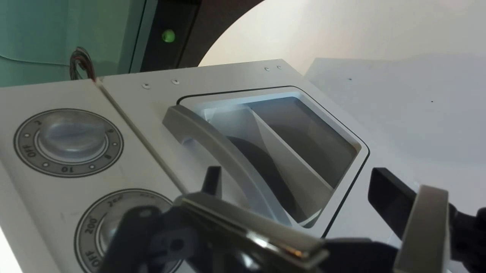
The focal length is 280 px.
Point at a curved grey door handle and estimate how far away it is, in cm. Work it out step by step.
Location: (188, 126)
Edge pixels: (168, 108), (290, 221)
Size in the image = sqrt((290 - 168)**2 + (221 - 108)**2) = 166 px
Actual size ~ 12.2 cm
Distance = focal length * actual size / size in the image = 280 * 12.2 / 166 = 20.6 cm
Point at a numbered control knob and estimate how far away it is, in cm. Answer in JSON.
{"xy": [71, 133], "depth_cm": 17.3}
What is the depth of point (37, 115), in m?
0.180
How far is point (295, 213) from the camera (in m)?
0.256
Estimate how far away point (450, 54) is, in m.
0.358
